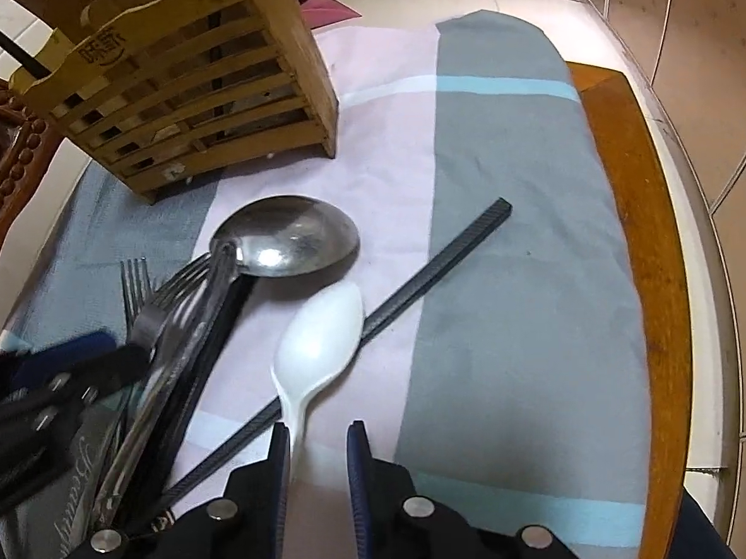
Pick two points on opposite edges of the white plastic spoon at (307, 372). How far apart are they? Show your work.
Real span ≈ 2.3 cm
Opposite edges: (275, 357), (329, 383)
Span in pixels = √((329 − 275)² + (383 − 357)²) = 60 px
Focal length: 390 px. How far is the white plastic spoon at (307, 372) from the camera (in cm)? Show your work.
Distance from the camera = focal length × real span ÷ span in pixels = 390 × 2.3 ÷ 60 = 14.9 cm
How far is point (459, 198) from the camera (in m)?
0.15
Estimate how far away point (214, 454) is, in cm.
15.4
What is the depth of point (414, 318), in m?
0.15
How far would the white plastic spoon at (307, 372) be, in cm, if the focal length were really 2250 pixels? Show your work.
Distance from the camera = focal length × real span ÷ span in pixels = 2250 × 2.3 ÷ 60 = 86.2 cm
